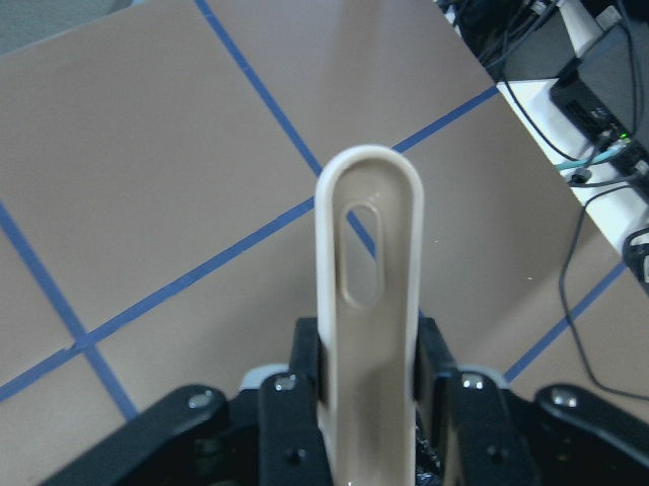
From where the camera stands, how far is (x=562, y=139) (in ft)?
2.039

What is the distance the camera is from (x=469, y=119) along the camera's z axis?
20.35 inches

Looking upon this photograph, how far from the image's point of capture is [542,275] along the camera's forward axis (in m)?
0.483

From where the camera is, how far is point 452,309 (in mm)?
445

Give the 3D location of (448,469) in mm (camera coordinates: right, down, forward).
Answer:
(25, 47, 97)

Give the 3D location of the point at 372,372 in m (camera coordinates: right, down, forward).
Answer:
(0.015, 0.045, 0.161)

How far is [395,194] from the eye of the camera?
14.8 cm

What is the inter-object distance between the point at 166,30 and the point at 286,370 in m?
0.421

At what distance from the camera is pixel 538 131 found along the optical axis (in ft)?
1.967

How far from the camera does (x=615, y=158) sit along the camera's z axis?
0.608 meters

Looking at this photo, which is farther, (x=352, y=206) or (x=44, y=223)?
(x=44, y=223)

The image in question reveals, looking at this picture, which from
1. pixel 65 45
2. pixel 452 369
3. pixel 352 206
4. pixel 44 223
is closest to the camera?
pixel 452 369

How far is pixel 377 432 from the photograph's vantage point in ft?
0.541

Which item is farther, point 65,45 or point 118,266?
point 65,45

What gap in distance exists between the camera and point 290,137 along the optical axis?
0.447 meters

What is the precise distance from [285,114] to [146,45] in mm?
141

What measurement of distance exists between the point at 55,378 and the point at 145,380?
6.1 cm

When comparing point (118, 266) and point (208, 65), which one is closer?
point (118, 266)

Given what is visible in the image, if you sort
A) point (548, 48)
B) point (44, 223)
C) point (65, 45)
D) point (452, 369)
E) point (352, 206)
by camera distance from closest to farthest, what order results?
1. point (452, 369)
2. point (352, 206)
3. point (44, 223)
4. point (65, 45)
5. point (548, 48)

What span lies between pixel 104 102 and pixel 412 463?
38.5 centimetres

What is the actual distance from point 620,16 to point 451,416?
752 mm

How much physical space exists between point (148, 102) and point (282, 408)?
38.5cm

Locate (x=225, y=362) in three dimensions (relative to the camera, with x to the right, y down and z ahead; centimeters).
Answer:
(-8.2, 9.6, 37.1)
